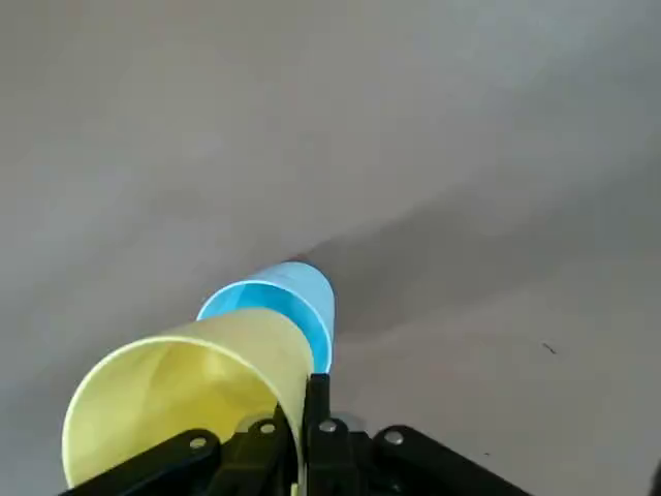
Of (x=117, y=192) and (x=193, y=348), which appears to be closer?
(x=193, y=348)

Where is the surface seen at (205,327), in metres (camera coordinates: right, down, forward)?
(-0.044, 0.027, 0.137)

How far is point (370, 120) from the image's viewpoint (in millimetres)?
263

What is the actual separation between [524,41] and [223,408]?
0.265 meters

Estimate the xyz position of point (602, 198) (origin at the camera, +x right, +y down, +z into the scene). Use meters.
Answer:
(0.172, -0.032, 0.251)

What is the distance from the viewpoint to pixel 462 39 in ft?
0.804

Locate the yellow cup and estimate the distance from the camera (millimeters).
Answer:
[191,388], 175 millimeters

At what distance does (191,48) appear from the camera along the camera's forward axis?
0.886 feet

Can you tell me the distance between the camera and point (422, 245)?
0.901ft

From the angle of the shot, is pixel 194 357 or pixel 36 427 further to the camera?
pixel 36 427

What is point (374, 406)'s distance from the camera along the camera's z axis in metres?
0.305

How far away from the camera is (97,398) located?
0.435 ft

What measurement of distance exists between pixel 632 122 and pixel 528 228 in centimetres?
8.5

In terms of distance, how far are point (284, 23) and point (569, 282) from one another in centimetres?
25.4

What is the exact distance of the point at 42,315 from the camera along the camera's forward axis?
0.333 meters

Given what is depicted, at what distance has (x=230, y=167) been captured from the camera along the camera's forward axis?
0.929ft

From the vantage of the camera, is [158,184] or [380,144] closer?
[380,144]

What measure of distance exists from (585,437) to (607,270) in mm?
124

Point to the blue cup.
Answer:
[281,298]
